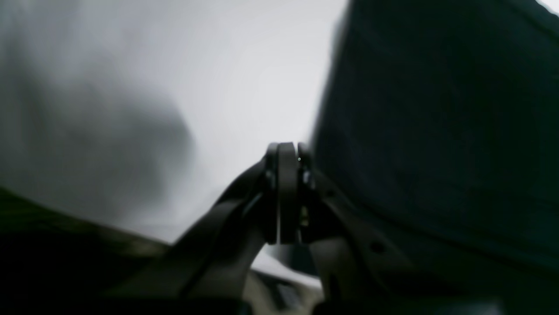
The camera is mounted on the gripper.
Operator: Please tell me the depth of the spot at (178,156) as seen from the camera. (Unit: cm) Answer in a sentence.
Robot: The spot at (178,156) appears at a camera distance of 22.5 cm.
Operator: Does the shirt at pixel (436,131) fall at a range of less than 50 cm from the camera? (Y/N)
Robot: Y
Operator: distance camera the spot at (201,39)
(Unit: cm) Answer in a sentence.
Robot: The spot at (201,39) sits 23.2 cm from the camera.
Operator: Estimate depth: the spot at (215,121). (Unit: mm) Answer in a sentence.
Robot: From the viewpoint of this photo, the spot at (215,121) is 224 mm away.
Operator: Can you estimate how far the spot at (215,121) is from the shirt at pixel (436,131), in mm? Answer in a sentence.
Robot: Measured in 3D, the distance from the shirt at pixel (436,131) to the spot at (215,121) is 205 mm.
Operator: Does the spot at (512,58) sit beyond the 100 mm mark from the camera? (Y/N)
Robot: Y
